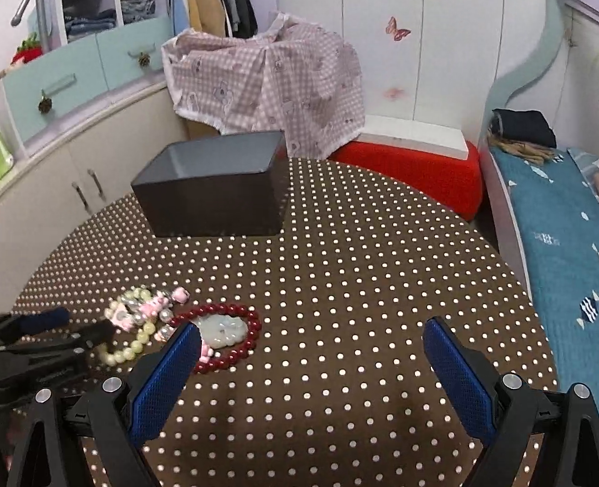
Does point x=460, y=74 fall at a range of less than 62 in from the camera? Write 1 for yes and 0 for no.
1

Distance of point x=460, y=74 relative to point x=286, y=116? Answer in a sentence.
They're about 37.7 in apart.

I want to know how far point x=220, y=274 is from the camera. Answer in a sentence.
It's roughly 9.3 in from the lens.

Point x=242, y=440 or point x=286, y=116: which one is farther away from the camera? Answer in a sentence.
I'd go with point x=286, y=116.

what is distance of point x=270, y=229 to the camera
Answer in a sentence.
It's 10.2 in away.

